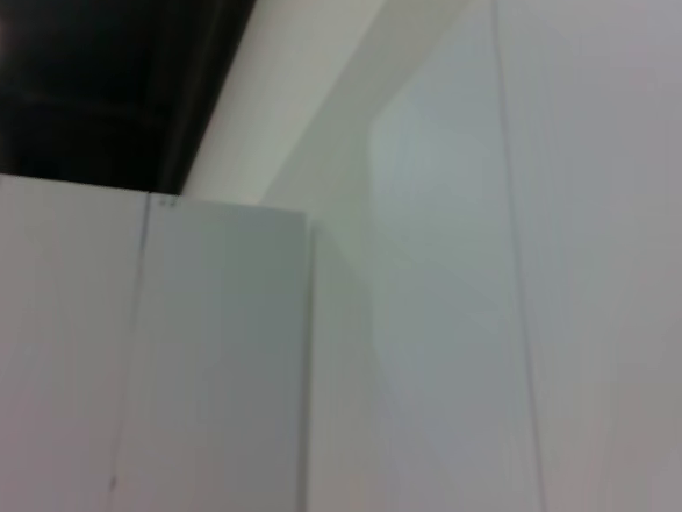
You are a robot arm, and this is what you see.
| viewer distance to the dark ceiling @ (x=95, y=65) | 11.9 feet |
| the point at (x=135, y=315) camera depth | 4.5 feet |
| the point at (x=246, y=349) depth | 4.6 feet |
